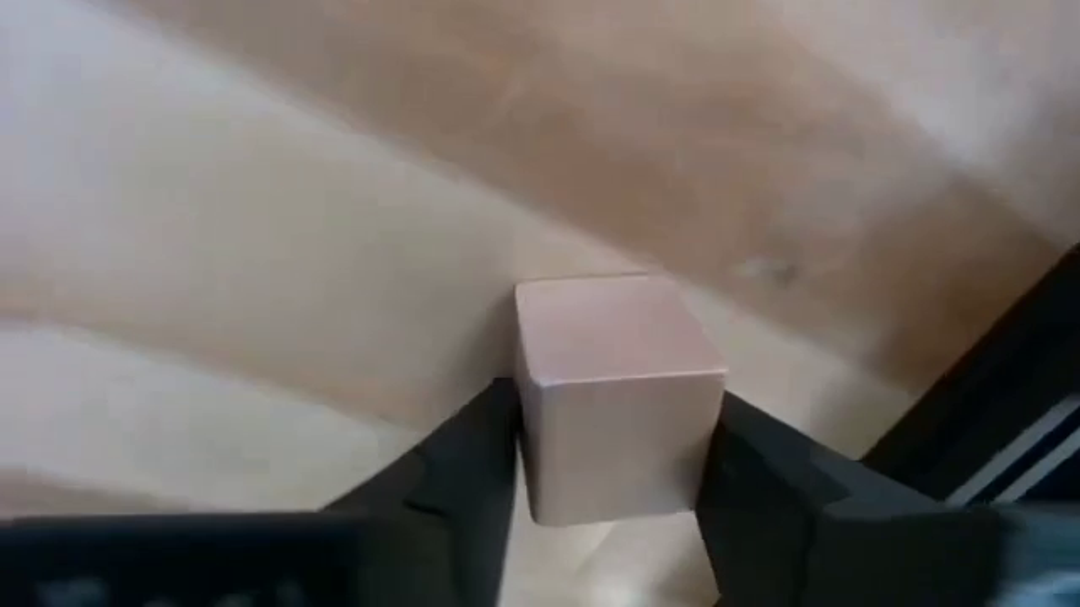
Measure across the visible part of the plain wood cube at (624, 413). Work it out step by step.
Real size ≈ 4.2 cm
Edge pixels: (612, 277), (634, 514)
Apparent size = √((634 − 612)² + (514 − 277)²) = 238 px
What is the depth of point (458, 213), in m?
0.093
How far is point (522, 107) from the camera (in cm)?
8.6
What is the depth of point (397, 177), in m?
0.089
